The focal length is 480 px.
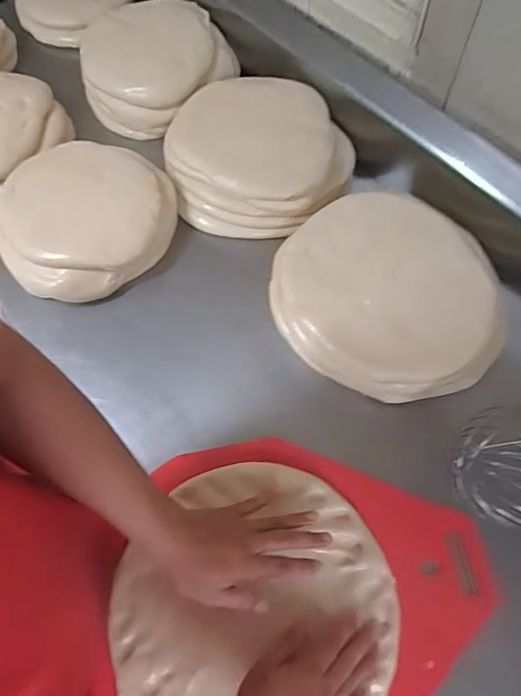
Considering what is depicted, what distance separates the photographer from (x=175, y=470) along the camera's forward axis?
643mm

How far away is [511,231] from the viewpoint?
2.325 ft

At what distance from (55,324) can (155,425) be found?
0.221 meters

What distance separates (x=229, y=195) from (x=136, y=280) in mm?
201

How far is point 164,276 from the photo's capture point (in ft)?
2.569

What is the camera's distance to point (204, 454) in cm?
66.1

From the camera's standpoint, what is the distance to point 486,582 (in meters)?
0.567

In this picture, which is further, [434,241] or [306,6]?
[306,6]

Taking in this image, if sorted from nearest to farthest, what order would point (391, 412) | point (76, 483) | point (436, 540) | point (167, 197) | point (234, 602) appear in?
point (76, 483), point (234, 602), point (436, 540), point (391, 412), point (167, 197)

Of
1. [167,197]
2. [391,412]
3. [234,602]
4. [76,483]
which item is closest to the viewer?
[76,483]

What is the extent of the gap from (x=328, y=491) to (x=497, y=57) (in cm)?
56.7

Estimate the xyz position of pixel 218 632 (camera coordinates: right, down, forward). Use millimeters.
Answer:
(-50, 332, 556)

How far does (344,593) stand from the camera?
0.567 metres

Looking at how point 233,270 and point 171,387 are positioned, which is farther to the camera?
point 233,270

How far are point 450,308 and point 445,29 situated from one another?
14.57 inches

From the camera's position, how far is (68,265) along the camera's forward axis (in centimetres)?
72.7

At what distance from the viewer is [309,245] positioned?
2.283 ft

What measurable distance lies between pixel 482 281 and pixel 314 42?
515 mm

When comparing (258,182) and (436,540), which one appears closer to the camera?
(436,540)

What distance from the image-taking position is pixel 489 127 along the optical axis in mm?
653

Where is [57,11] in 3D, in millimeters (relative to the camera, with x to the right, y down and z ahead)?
(-414, -685, 987)

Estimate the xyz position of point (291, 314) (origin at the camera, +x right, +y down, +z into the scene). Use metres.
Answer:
(0.043, -0.045, 0.662)

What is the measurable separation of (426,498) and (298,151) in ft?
1.742
